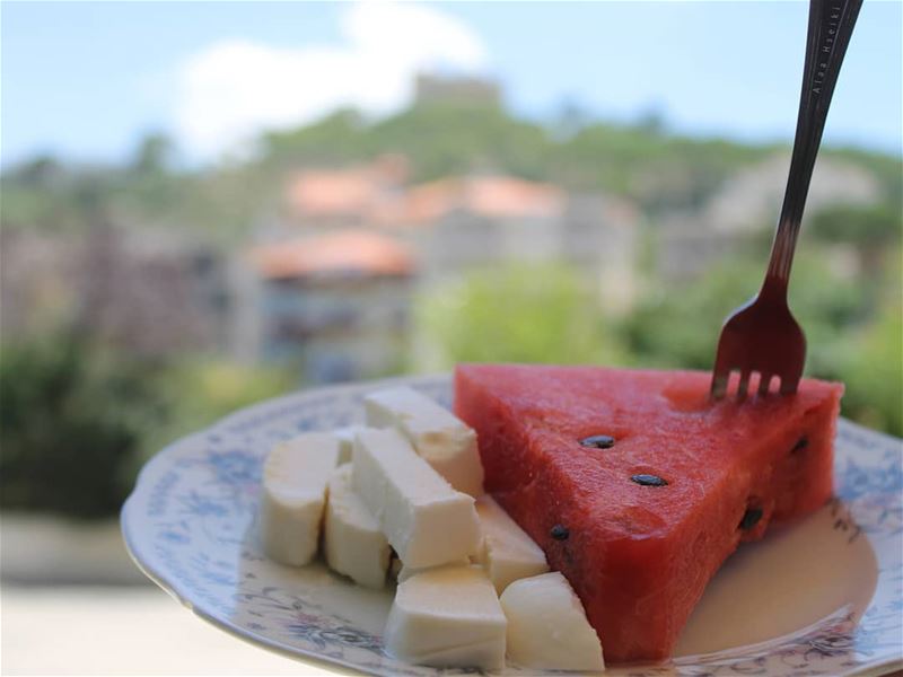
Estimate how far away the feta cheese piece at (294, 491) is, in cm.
21.4
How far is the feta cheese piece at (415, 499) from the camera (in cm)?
19.2
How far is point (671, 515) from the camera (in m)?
0.220
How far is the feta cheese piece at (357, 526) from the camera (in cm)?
20.5
